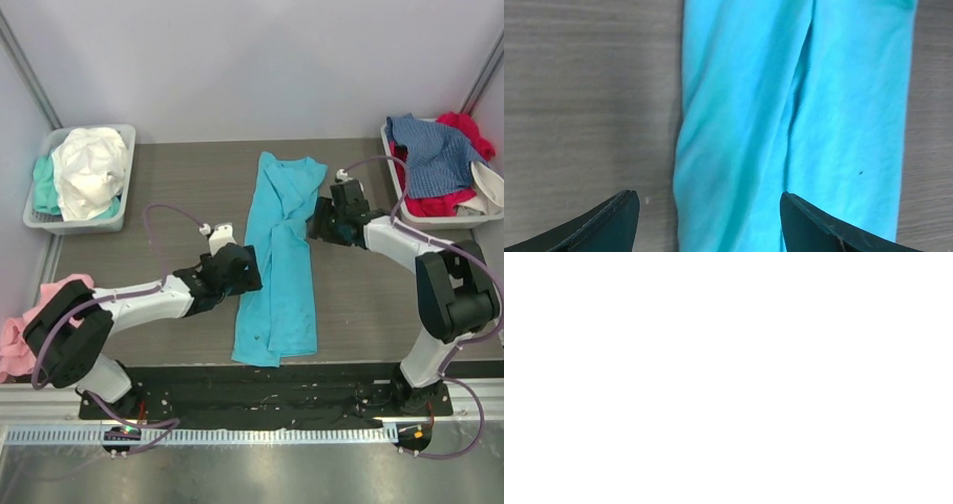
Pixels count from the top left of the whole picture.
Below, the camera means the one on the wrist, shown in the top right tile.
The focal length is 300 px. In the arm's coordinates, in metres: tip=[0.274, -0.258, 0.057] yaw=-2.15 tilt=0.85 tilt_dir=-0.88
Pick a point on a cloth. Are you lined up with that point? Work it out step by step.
Cloth: pixel (776, 131)
Where the gripper would land if lowered straight down: (691, 189)
Gap right in the picture ≈ 0.056 m
Gap up in the picture ≈ 0.035 m
Picture right, in the arm's axes = (cos(yaw), sin(yaw)) = (cos(-2.15), sin(-2.15)) = (-0.547, -0.837)
Picture up, in the arm's axes = (-sin(yaw), cos(yaw)) = (0.837, -0.547)
Move = gap right × picture right + gap up × picture up = 0.056 × (-0.547, -0.837) + 0.035 × (0.837, -0.547) = (-0.001, -0.066) m
New position = tip + move = (0.274, -0.258) + (-0.001, -0.066) = (0.273, -0.324) m
Distance to move = √((-0.001)² + (-0.066)²) = 0.066 m
Lined up (within 0.02 m)? 0.066 ≥ 0.02, so no
